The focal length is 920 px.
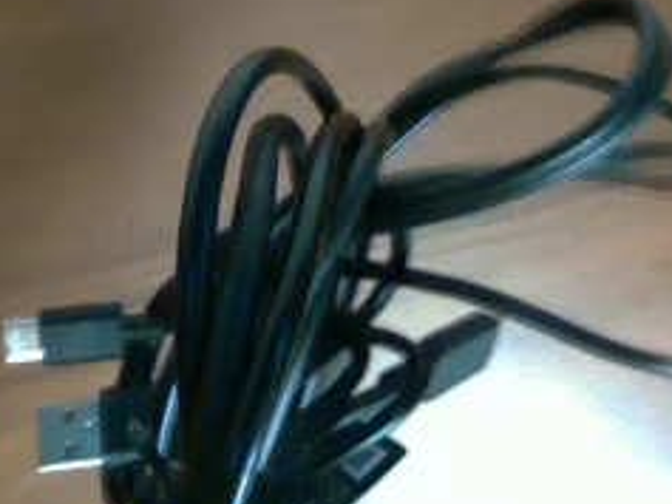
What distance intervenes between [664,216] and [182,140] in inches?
10.96

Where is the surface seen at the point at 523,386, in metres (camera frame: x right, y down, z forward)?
(0.091, 0.066, 0.479)

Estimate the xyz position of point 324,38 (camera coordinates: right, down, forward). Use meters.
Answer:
(-0.006, -0.099, 0.422)

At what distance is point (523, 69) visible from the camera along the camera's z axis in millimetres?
479

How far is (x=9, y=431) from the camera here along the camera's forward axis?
0.360 metres

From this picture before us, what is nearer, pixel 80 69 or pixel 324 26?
pixel 80 69

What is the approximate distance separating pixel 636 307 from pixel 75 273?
30.2 centimetres

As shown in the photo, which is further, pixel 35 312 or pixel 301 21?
pixel 301 21

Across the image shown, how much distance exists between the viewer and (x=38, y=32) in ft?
1.181

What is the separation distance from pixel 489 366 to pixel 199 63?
206 mm

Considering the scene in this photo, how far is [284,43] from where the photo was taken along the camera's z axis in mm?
413

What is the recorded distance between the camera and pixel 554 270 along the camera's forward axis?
488 mm

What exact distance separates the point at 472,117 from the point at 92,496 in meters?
0.252

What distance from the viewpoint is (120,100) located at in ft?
1.237

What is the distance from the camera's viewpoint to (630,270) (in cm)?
51.2

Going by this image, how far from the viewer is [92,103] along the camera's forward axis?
372 mm

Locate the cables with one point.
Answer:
(282, 261)
